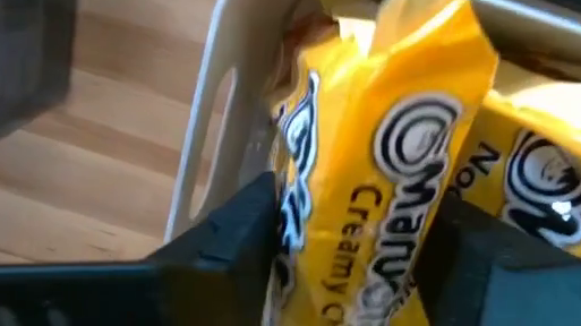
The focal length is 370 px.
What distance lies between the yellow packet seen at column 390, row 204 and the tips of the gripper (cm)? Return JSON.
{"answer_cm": 4.2}
